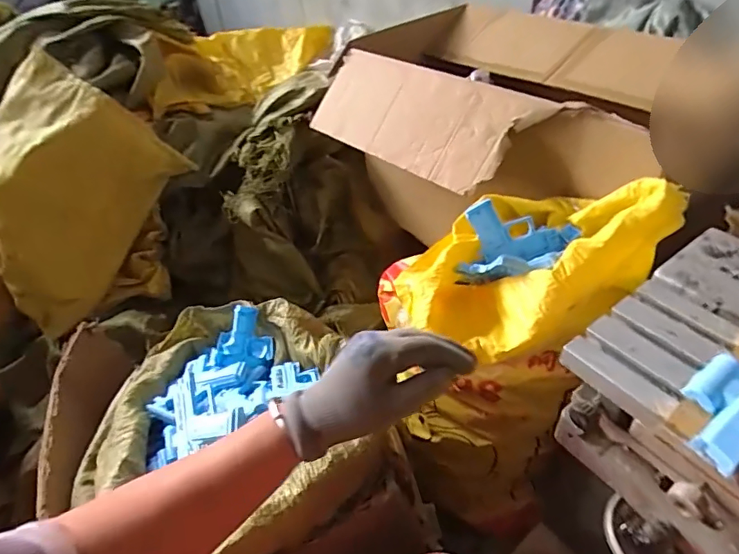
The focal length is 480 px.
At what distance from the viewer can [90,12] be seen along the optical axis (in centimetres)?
119.0

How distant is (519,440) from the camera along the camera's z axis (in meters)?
0.83

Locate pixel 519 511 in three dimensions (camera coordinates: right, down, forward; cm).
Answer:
(31.0, 48.1, 100.5)

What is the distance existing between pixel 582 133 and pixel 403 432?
0.64 metres

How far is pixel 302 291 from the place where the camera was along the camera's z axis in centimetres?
125.4

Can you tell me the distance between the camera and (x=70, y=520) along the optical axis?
1.169ft

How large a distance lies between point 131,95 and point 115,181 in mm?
229

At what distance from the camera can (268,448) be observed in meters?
0.37

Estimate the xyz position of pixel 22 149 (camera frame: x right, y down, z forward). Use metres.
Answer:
(-0.738, -0.272, 1.029)

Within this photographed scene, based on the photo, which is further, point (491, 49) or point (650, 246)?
point (491, 49)

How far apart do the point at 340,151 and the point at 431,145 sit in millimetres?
400

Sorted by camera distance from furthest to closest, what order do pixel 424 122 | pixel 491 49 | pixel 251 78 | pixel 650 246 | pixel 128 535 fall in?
pixel 251 78, pixel 491 49, pixel 424 122, pixel 650 246, pixel 128 535

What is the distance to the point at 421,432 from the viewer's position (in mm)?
927

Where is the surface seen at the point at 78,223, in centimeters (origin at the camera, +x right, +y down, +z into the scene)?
(-70.1, -13.1, 117.0)

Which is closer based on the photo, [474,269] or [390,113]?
[474,269]

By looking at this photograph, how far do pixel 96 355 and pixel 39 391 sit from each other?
1.655 ft

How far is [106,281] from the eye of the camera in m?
1.26

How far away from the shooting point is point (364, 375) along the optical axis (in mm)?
364

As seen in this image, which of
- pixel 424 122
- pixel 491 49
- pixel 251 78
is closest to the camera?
pixel 424 122

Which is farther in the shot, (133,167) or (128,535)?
(133,167)

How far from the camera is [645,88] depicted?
981 millimetres

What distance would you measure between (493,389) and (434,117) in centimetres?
48.9

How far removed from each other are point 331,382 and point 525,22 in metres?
1.08
